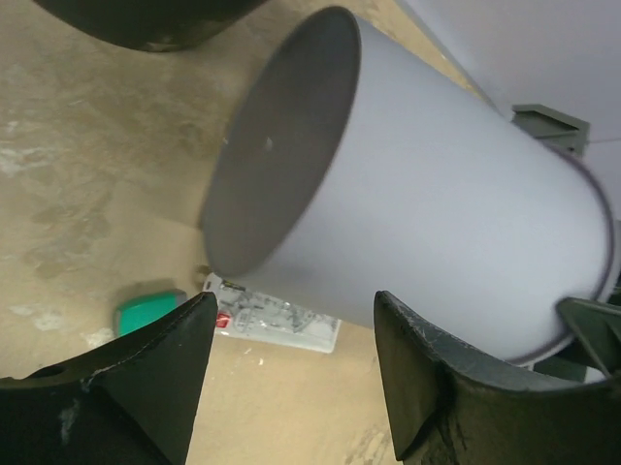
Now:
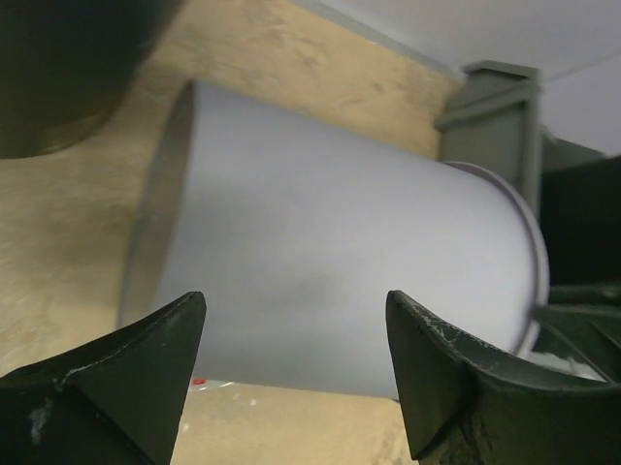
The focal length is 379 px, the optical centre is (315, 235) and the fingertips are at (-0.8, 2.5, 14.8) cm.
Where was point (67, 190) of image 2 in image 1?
[154, 93]
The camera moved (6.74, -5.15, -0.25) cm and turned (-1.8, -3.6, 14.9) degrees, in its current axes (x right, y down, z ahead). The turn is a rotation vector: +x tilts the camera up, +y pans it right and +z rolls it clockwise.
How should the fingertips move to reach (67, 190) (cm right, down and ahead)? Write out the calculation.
Same point in image 1: (154, 93)
Lens distortion: small
Corrected for the turn = (154, 93) rotated by (1.8, 3.6, -14.9) degrees = (148, 126)
Disparity in x = 148 - 67 = 81 px
Pixels from centre = 148 - 315 = -167 px
Depth = (focal length · move right - pixels from centre · move ahead) / disparity = (379 · 6.74 - (-167) · (-0.25)) / 81 = (2554.46 - 41.75) / 81 = 2512.71 / 81 = 31.0 cm
Right of the camera ≈ -20.6 cm
Down from the camera ≈ -3.8 cm
Offset = (right, down, depth) - fingertips = (-20.6, -3.8, 31.0) - (-0.8, 2.5, 14.8) = (-19.8, -6.3, 16.2) cm
Is that point where the fingertips would close? no
